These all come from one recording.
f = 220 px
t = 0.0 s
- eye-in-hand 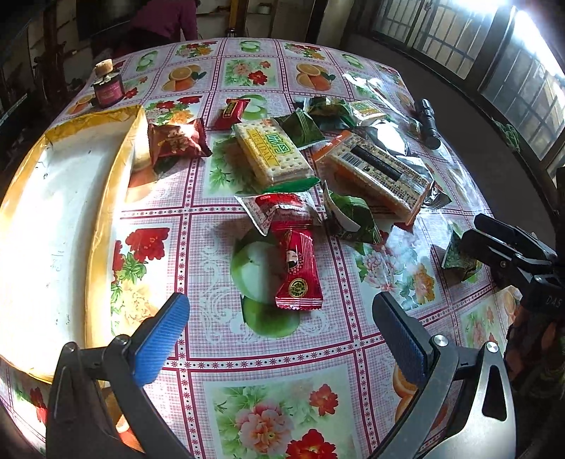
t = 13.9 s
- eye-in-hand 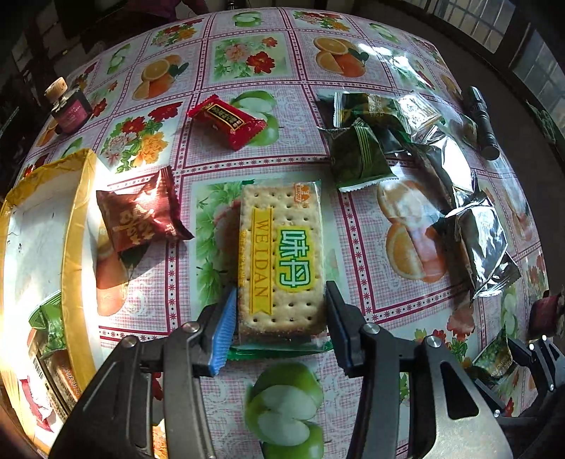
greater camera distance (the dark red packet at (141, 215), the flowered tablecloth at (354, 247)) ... the flowered tablecloth
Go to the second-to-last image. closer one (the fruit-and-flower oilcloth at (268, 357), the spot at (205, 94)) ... the fruit-and-flower oilcloth at (268, 357)
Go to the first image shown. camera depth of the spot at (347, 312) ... 14.9 centimeters
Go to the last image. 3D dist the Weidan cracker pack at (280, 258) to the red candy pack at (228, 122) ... 11.3 centimeters
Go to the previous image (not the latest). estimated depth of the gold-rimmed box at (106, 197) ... 12.3 centimeters
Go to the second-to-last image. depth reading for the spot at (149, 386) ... 9.7 centimeters
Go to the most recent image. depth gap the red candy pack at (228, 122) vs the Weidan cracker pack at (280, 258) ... 3.9 centimeters
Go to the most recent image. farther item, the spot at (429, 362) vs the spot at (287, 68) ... the spot at (287, 68)
